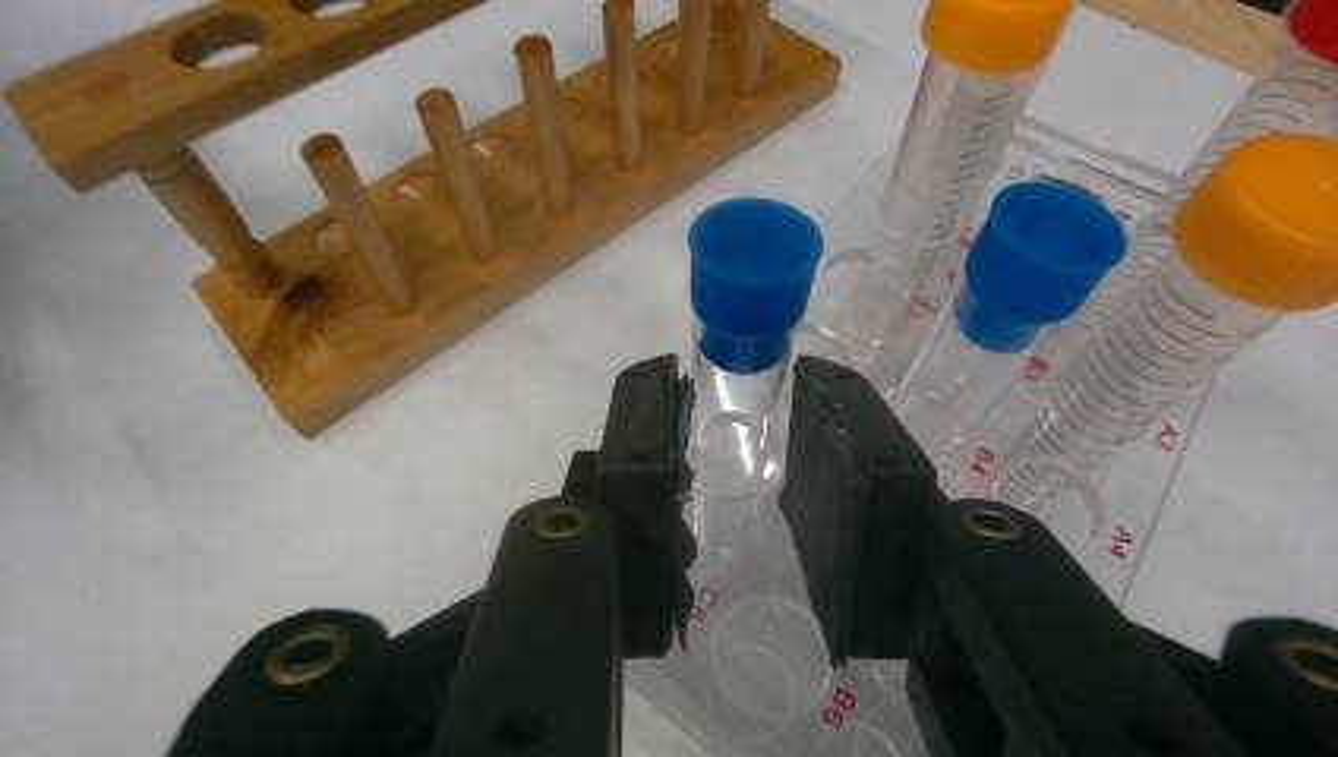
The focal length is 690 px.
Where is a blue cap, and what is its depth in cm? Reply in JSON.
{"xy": [755, 241], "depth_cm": 7.1}
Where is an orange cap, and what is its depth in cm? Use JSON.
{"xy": [1257, 219], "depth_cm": 8.1}
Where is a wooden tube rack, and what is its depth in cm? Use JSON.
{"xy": [326, 345], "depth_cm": 20.1}
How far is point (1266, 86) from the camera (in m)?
0.113
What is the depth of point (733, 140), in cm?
25.4
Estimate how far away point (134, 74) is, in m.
0.157
